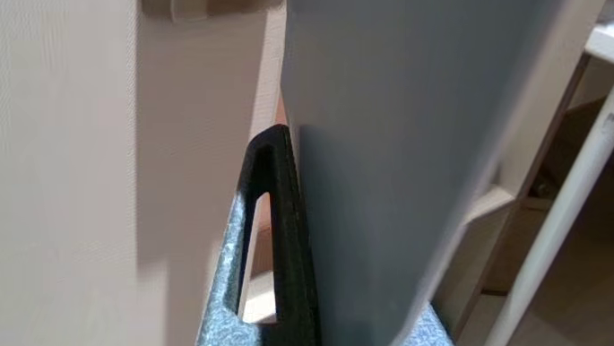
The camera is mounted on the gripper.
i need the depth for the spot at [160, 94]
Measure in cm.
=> 30.9
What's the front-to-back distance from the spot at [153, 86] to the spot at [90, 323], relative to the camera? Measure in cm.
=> 5.9
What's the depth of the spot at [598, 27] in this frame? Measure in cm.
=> 86.3
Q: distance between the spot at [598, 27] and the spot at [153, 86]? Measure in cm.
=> 75.9
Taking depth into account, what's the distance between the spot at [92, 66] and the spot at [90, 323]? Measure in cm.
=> 17.8
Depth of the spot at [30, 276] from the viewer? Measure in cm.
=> 30.9
